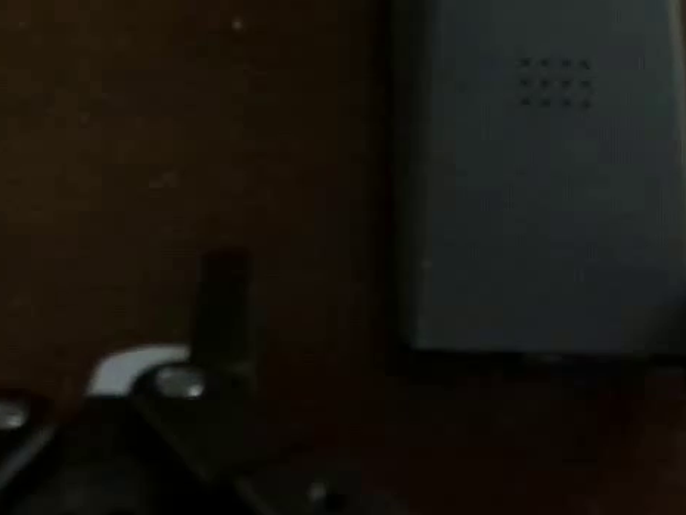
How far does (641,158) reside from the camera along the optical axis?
6.49 inches

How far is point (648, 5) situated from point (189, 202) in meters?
0.078

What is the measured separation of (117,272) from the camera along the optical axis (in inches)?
6.68

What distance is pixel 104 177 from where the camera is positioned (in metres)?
0.172

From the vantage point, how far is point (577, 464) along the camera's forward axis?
173 millimetres

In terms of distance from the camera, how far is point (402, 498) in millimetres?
170

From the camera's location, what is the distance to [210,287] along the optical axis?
5.78 inches

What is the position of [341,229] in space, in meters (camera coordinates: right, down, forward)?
(0.000, -0.005, 0.175)

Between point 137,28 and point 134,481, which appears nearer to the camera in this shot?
point 134,481

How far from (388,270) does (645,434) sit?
0.047 m

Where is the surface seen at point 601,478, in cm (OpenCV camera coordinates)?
(4.0, 3.4, 17.3)

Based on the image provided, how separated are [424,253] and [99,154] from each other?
0.055 m

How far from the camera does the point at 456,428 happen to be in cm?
17.2

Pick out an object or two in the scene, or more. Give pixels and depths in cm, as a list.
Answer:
- gray remote (549, 15): 16.5 cm

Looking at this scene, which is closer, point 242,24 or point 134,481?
point 134,481

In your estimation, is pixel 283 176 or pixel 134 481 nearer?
pixel 134 481

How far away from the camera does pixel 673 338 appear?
163 mm
